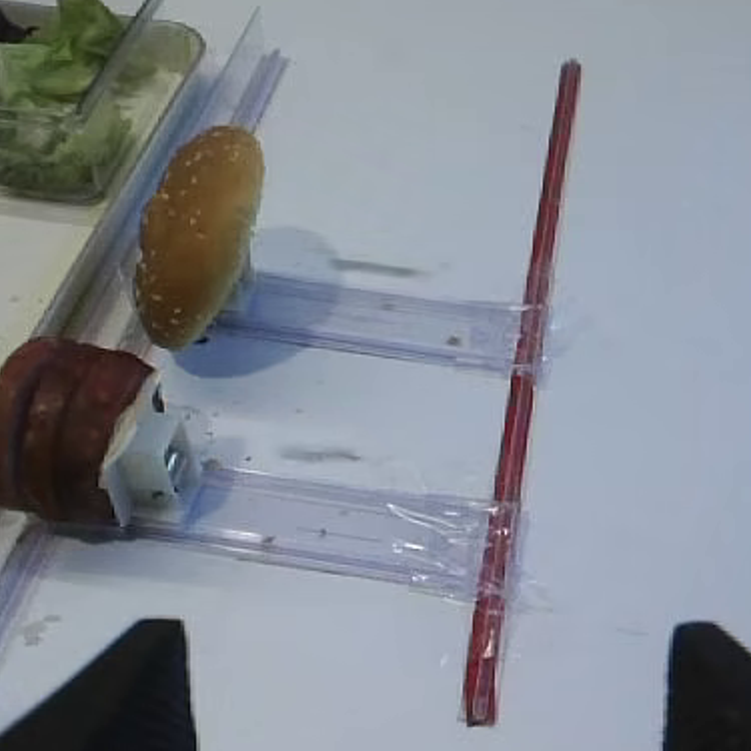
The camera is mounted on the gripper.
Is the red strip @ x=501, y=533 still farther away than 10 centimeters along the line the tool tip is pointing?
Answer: Yes
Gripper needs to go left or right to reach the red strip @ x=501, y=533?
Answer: Right
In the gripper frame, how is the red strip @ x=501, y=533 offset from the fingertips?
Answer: Right by 2.9 centimeters, down by 9.9 centimeters, forward by 22.7 centimeters
